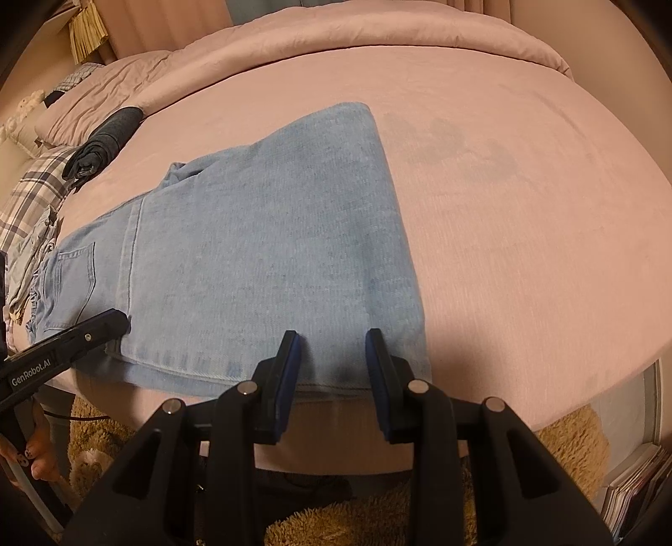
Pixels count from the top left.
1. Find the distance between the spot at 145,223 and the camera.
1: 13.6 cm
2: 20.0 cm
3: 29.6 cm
2
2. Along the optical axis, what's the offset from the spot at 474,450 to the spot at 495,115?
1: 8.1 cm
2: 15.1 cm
2
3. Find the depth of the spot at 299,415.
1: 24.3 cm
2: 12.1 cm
2
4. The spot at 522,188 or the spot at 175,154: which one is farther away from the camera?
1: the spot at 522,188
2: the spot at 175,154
2
